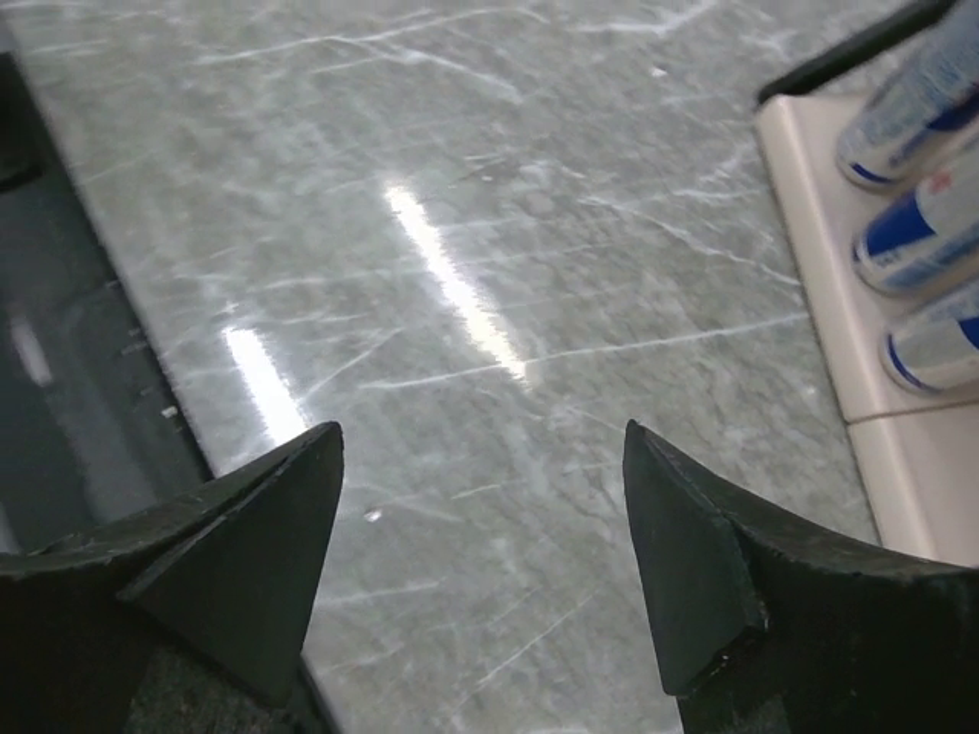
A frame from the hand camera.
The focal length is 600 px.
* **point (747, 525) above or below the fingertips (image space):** below
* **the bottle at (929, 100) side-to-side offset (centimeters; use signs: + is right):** 24
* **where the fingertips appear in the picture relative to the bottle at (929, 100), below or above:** below
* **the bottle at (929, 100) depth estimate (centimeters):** 33
